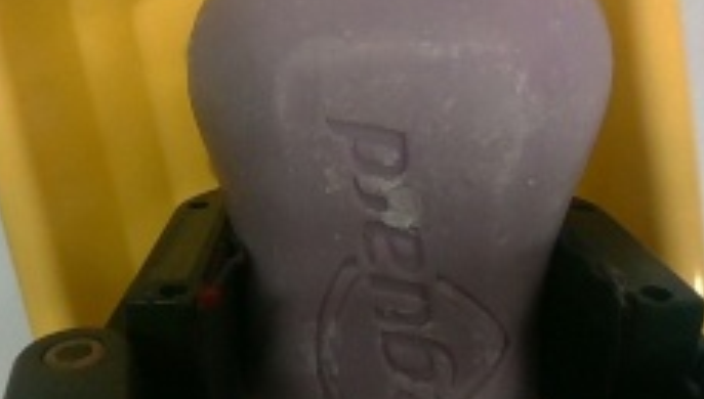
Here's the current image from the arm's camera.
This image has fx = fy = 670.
please estimate depth for point <382, 228>
A) 13.0 cm
B) 4.2 cm
C) 7.4 cm
C
I need the actual distance from point <247, 81> to the yellow soap dish @ <26, 50>, not the on-screen one.
A) 3.5 cm
B) 2.5 cm
A
Please report the distance between the lens and the yellow soap dish @ <26, 50>.
A) 16.8 cm
B) 8.6 cm
C) 4.4 cm
B
How far from point <524, 253> is point <662, 369>?
1.9 cm
How far does point <631, 314> lie from the point of view of this shot?
A) 7.1 cm
B) 2.9 cm
C) 4.5 cm
D) 1.9 cm
A
Find the distance between point <318, 326> and point <631, 314>.
A) 0.3 cm
B) 3.4 cm
C) 1.6 cm
D) 0.7 cm
B
Range to point <318, 326>?
A) 7.7 cm
B) 3.6 cm
A
